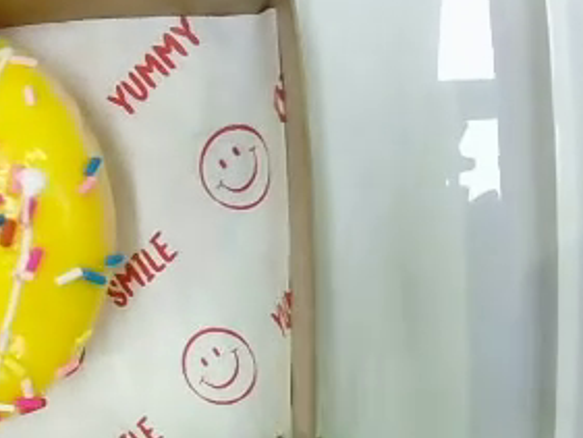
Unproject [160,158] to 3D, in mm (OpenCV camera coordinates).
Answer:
(-28, -13, 161)

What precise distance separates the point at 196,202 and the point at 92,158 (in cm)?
2.8

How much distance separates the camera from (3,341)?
0.137m

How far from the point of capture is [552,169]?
0.131 meters

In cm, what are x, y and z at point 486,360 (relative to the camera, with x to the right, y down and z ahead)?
(4.2, 3.0, 15.4)

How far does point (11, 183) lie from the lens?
0.435ft

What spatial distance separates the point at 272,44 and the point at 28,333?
0.249 feet

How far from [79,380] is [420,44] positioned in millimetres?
110

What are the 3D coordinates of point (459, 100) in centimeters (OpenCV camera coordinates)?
(3.3, -2.4, 14.6)

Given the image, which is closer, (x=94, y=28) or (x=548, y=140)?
(x=548, y=140)

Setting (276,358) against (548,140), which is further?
(276,358)

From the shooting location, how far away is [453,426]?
15.8cm

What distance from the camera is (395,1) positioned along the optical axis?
14.6cm

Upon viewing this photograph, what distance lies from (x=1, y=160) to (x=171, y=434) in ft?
0.255

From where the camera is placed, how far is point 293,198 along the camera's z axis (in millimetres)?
139

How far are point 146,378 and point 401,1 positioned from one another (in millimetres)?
101

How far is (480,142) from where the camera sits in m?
0.146

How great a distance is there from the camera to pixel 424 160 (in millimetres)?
151

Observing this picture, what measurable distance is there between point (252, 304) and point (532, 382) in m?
0.062

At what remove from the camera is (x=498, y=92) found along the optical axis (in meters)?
0.142

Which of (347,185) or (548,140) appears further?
(347,185)
